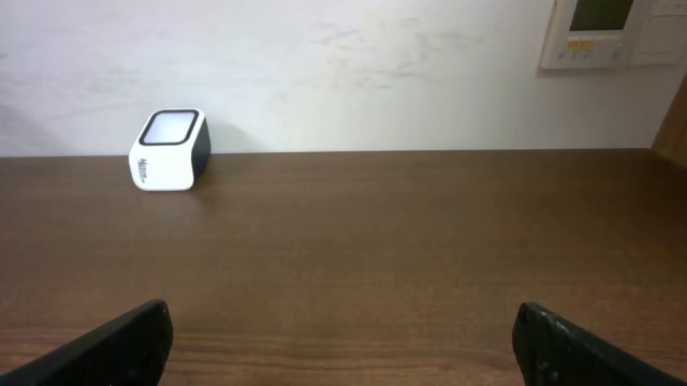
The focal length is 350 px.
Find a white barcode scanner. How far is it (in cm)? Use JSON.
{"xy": [170, 149], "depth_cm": 49.1}
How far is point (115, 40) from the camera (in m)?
0.54
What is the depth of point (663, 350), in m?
0.27
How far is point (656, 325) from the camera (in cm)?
29.4
